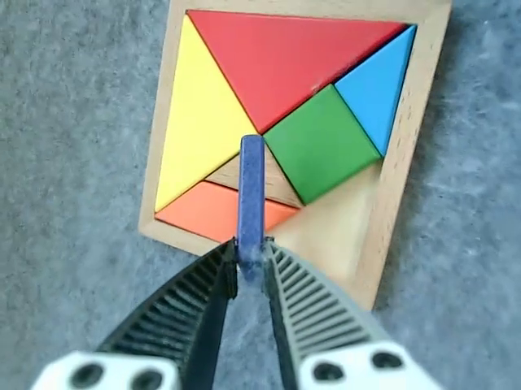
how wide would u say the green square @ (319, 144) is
0.035 m
